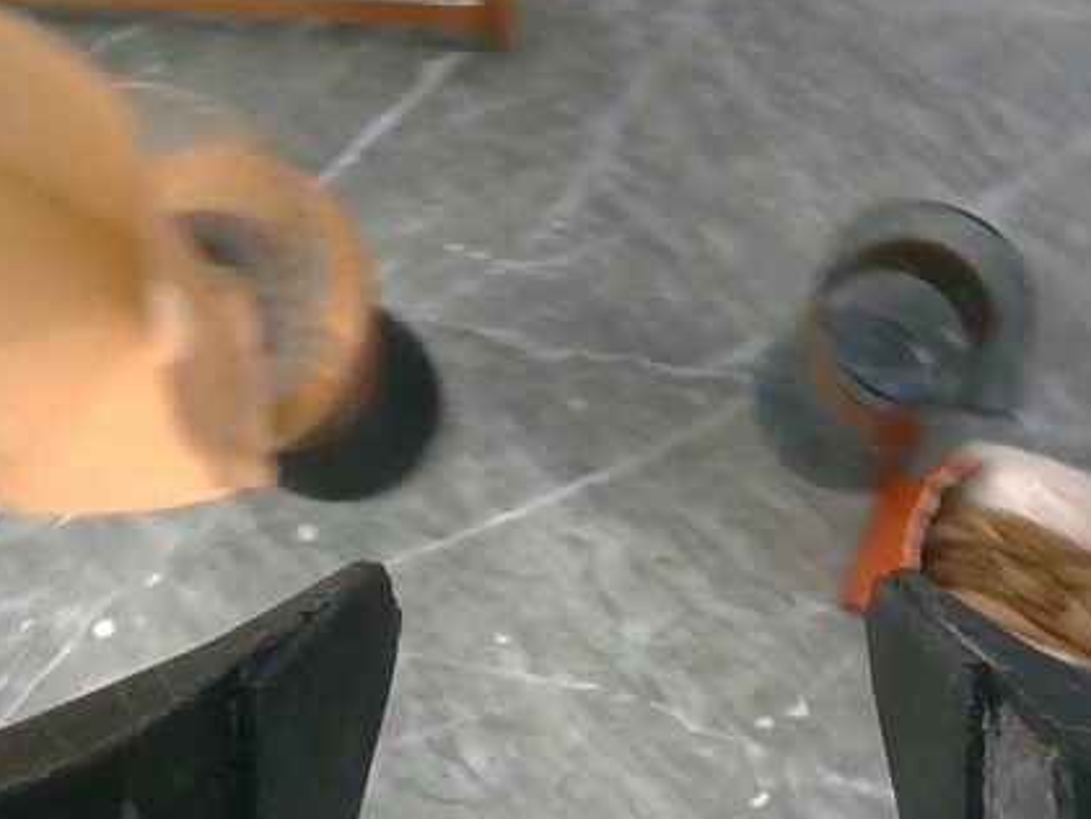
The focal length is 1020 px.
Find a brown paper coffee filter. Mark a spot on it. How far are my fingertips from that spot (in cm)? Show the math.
Where the fingertips would meet: at (648, 574), depth ≈ 14.9 cm
Brown paper coffee filter: at (9, 265), depth ≈ 25.1 cm
Ahead = object depth - fingertip depth = 25.1 - 14.9 = 10.2 cm
Right of the fingertips ≈ -16.1 cm
Down from the fingertips ≈ -6.5 cm
Distance = √(ahead² + right² + down²) = √(10.2² + (-16.1)² + (-6.5)²) = 20.1 cm
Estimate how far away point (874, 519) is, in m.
0.438
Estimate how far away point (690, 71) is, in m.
0.489
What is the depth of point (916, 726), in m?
0.123
